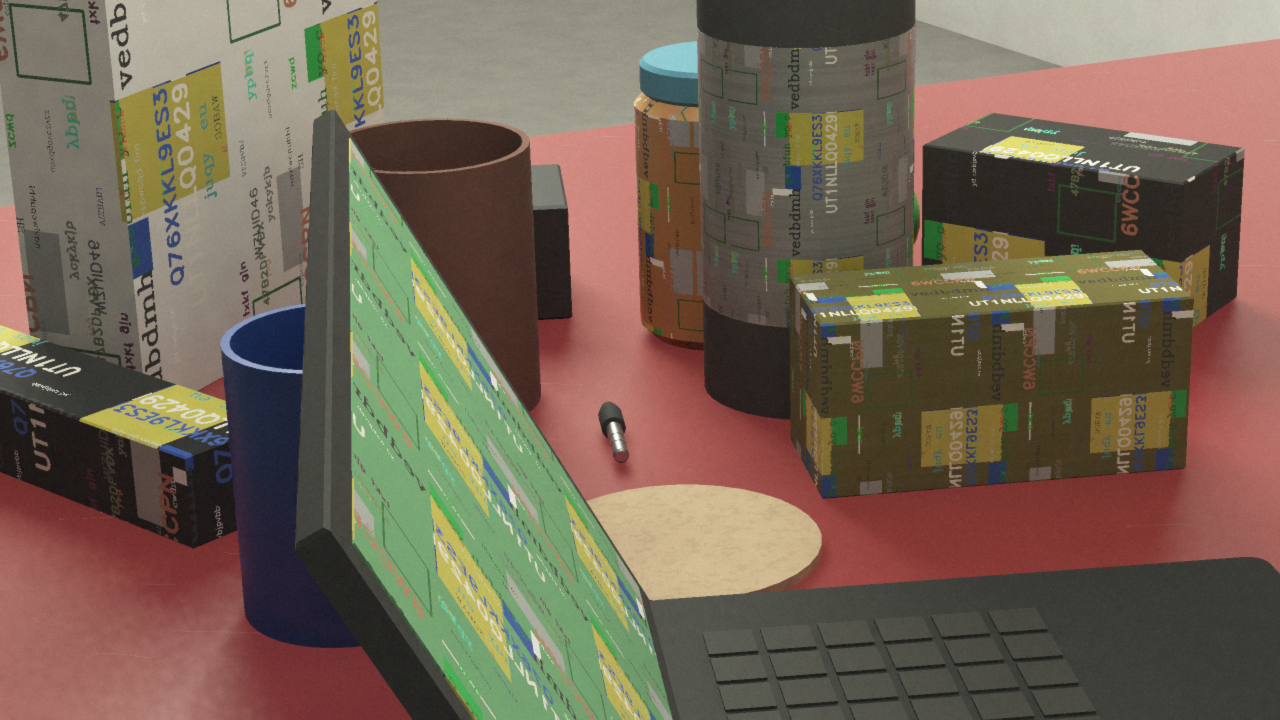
Input: the depth at the coaster near column 709, row 539?
Output: 36.4 inches.
Input: Estimate how far the box near column 988, row 372 lies from the coaster near column 709, row 539 in the physical scene.
Output: 5.0 inches.
Input: Say which is nearer to the lens: the plug near column 614, row 430 or the surface at column 509, row 507.
Output: The surface at column 509, row 507.
Input: What's the range from the camera to the surface at column 0, row 128?
Output: 177.9 inches.
Input: Depth-wise, how much farther is the surface at column 1203, row 161 than the box near column 988, row 372?
Output: 6.6 inches.
